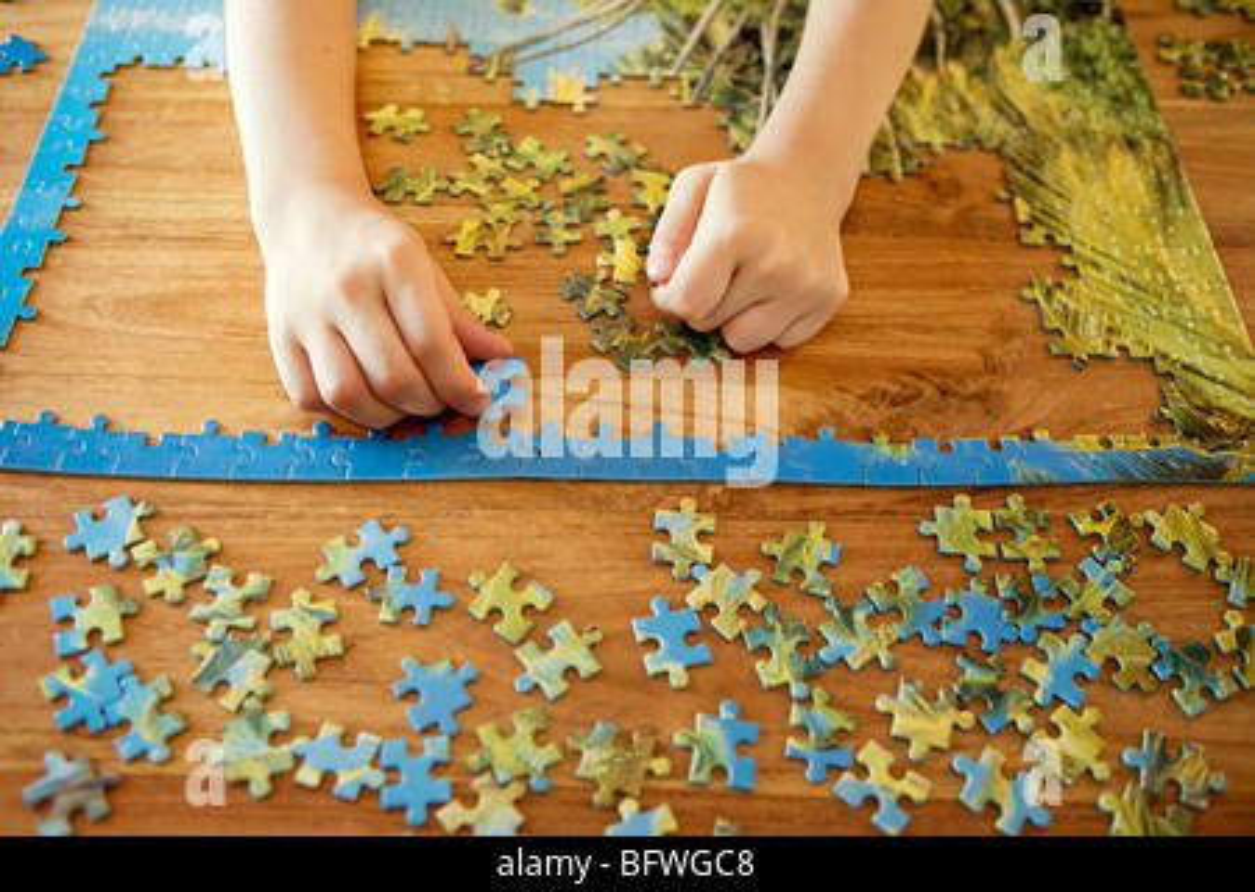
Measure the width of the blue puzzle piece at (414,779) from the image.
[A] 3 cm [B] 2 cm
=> B
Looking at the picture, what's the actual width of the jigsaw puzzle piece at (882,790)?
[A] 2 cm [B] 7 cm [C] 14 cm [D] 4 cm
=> A
